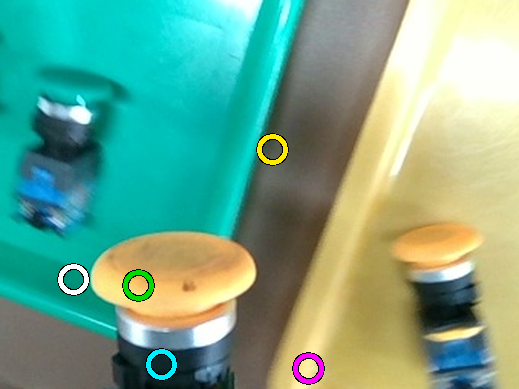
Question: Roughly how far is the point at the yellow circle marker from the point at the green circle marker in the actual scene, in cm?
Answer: approx 17.6 centimetres

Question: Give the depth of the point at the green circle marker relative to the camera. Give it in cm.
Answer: Looks like 13.3 centimetres.

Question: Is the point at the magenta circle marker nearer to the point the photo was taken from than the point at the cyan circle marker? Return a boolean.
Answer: false

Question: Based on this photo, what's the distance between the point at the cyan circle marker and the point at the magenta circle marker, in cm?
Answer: The distance is about 19.2 centimetres.

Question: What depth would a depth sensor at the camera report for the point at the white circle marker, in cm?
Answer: It's 32.5 centimetres away.

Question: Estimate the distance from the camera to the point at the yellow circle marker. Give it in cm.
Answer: Roughly 30.0 centimetres from the viewpoint.

